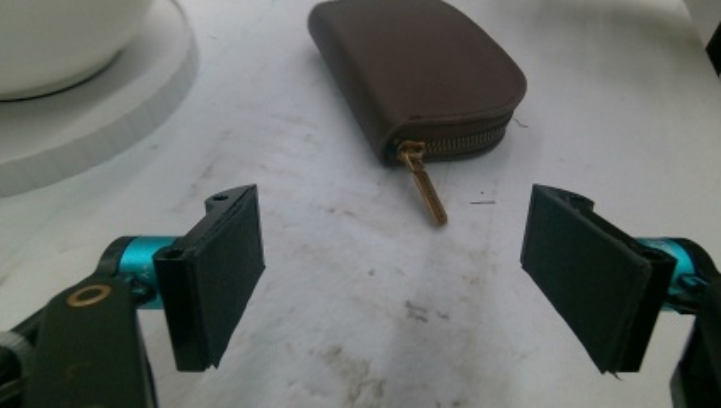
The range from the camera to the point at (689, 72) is 26.0 centimeters.
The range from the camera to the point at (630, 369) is 7.1 centimeters.
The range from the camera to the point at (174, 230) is 13.7 centimeters.
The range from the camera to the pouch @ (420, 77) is 16.7 centimeters.
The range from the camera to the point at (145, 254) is 7.5 centimeters.
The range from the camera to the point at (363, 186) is 16.1 centimeters.
